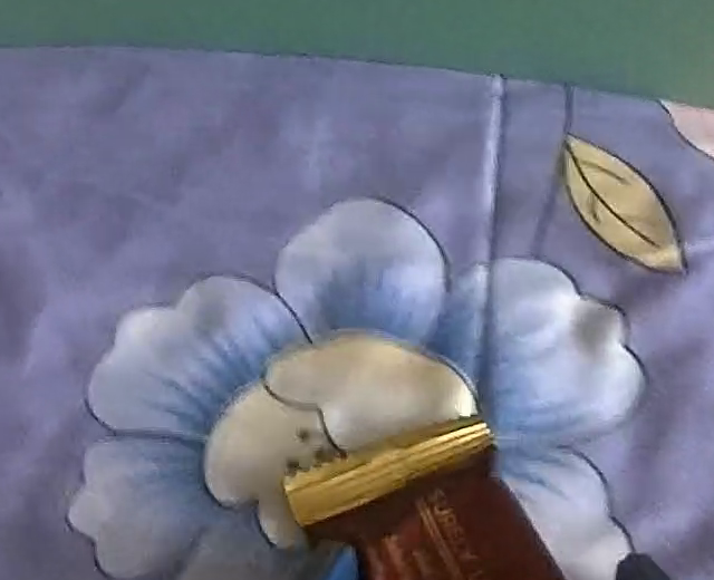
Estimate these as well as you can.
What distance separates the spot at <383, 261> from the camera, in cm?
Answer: I'd say 22.8 cm.
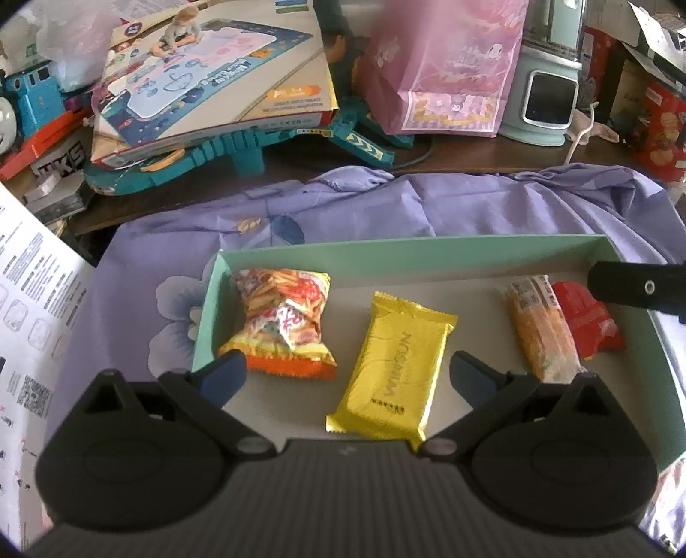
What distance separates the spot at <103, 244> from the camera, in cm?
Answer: I'd say 37.9 cm.
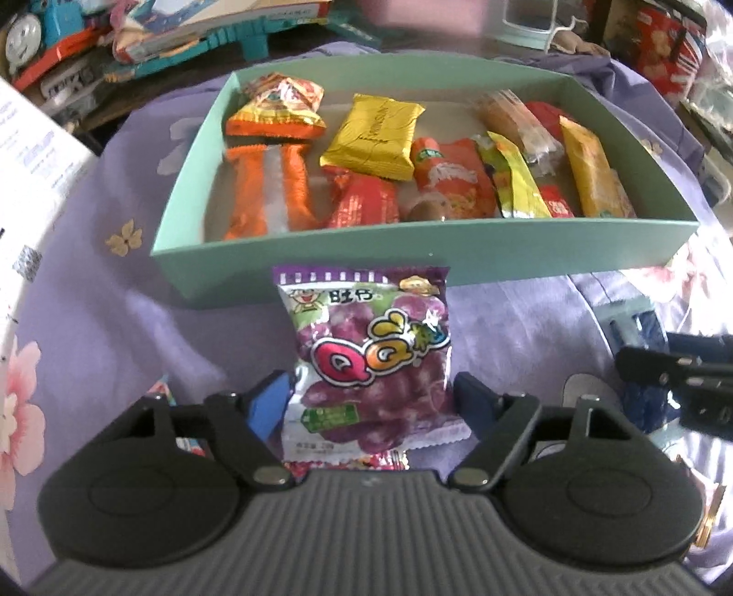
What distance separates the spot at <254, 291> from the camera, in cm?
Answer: I'd say 18.3 cm.
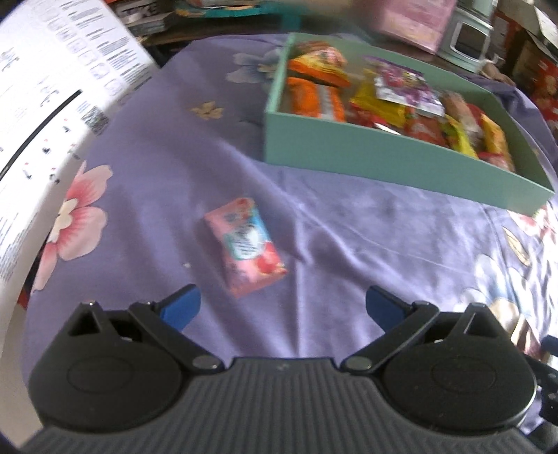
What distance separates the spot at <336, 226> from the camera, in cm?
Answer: I'd say 20.6 cm.
